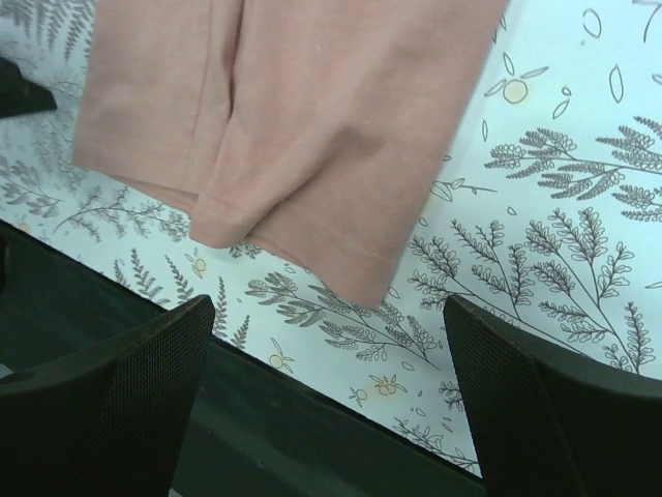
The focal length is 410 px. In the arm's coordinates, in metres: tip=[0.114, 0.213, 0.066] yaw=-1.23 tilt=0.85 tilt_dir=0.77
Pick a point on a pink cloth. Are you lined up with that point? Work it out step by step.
Pink cloth: at (293, 123)
Going straight down, the gripper lands at: (374, 281)
Error right in the picture: about -0.045 m
Error up in the picture: about 0.077 m
Picture right, in the arm's axes = (cos(yaw), sin(yaw)) = (cos(-1.23), sin(-1.23)) = (0.334, -0.942)
Picture up, in the arm's axes = (-sin(yaw), cos(yaw)) = (0.942, 0.334)
Move = error right * picture right + error up * picture up = -0.045 * (0.334, -0.942) + 0.077 * (0.942, 0.334) = (0.058, 0.068) m
Target = tip + move = (0.114, 0.213) + (0.058, 0.068) = (0.172, 0.281) m
Length of the move = sqrt(0.058^2 + 0.068^2) = 0.089 m
Lined up (within 0.02 m)? 0.089 >= 0.02, so no
